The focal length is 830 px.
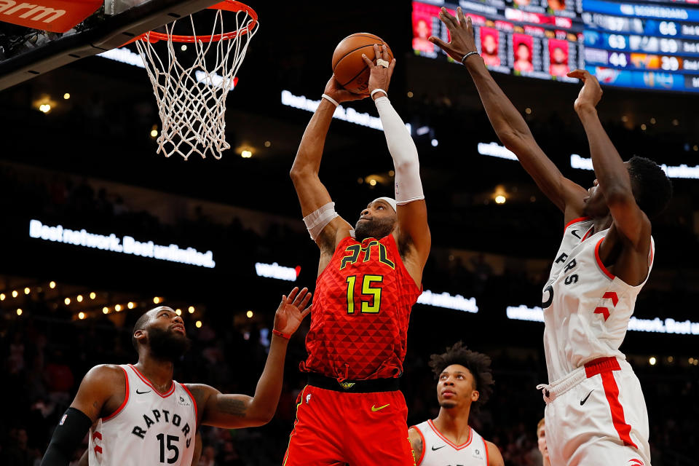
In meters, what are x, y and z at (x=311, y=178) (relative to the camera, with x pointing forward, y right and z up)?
(4.65, -0.21, 0.30)

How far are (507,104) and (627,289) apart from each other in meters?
1.15

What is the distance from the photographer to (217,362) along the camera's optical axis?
1434 centimetres

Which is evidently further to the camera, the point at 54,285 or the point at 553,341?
the point at 54,285

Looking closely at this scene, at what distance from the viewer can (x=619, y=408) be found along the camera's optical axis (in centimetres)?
335

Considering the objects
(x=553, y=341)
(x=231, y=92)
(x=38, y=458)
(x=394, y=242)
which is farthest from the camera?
(x=231, y=92)

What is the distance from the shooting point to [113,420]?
488 centimetres

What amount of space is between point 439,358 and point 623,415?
3.14 m

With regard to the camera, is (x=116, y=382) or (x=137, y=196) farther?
(x=137, y=196)

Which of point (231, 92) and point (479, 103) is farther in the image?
point (479, 103)

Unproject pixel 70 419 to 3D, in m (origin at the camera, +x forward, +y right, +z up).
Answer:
(4.62, -1.55, -1.04)

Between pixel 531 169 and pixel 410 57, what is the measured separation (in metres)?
21.8

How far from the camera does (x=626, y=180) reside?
11.1 ft

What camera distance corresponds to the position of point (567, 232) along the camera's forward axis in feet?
12.8

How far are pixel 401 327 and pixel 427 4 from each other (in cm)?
1567

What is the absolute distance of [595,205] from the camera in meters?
3.83

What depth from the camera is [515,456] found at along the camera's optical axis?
15008mm

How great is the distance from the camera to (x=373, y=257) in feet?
14.0

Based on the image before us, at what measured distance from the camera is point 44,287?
19016 millimetres

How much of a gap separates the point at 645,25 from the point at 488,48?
161 inches

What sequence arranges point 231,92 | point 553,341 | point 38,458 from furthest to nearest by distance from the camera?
point 231,92
point 38,458
point 553,341

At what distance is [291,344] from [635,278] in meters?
13.4

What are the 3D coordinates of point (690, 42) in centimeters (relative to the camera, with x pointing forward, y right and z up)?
(2005, 823, 460)
